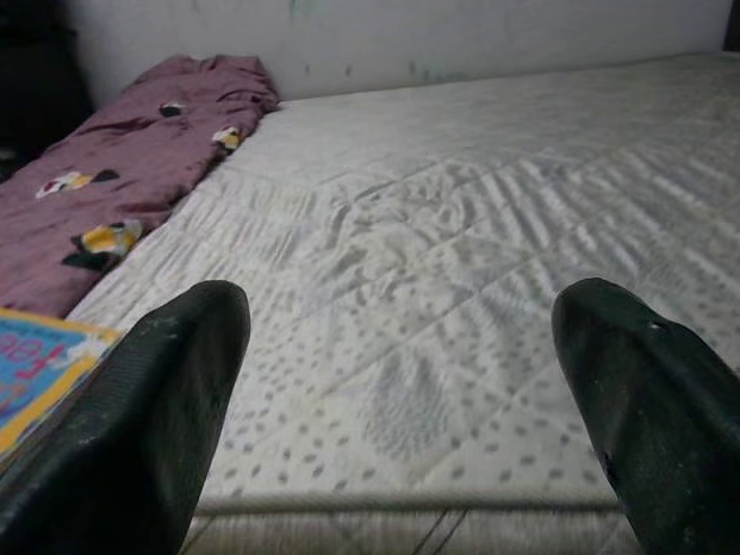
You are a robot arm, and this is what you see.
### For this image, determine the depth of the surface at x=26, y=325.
454 mm.

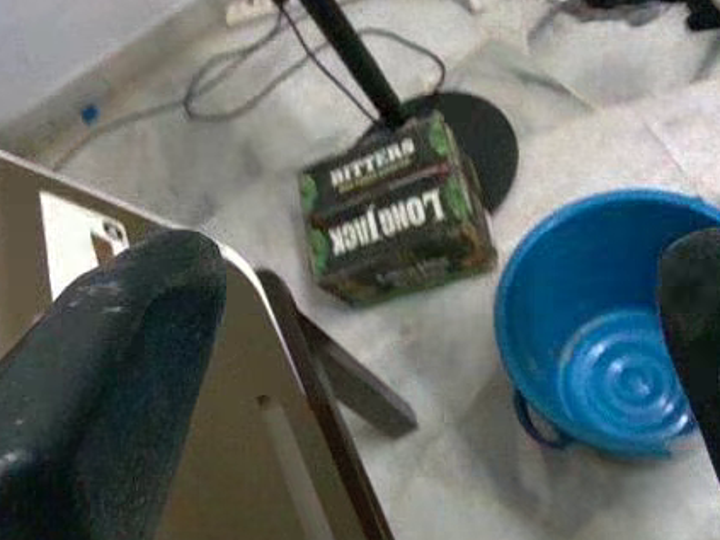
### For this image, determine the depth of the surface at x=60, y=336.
66 mm.

